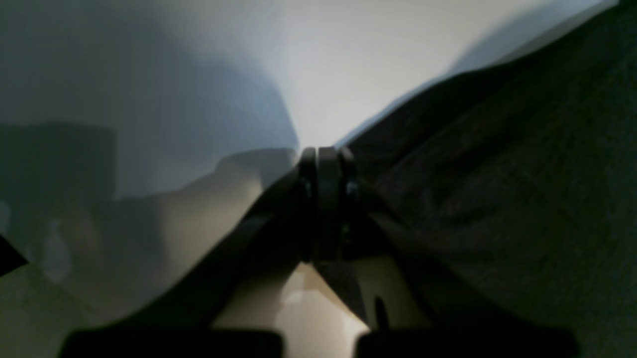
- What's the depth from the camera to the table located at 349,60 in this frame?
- 14.9 cm
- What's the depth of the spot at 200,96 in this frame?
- 13.6 cm
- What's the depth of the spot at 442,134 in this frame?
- 15.6 cm
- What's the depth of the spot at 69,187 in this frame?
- 12.5 cm
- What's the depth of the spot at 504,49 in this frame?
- 16.6 cm
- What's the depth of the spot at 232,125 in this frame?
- 13.8 cm
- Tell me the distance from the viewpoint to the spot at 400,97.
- 15.4 cm
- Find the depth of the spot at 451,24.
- 16.0 cm
